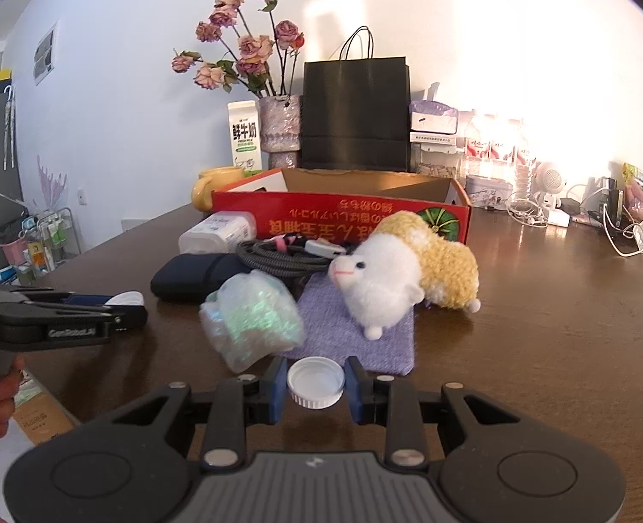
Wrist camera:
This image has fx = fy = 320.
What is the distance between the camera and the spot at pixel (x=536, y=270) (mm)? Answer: About 335 millimeters
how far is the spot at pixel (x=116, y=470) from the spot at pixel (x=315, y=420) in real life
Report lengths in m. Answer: About 0.135 meters
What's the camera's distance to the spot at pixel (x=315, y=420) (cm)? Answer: About 16.1 centimeters
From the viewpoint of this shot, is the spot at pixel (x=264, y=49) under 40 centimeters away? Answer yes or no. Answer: No
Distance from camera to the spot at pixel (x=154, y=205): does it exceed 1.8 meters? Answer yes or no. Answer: No
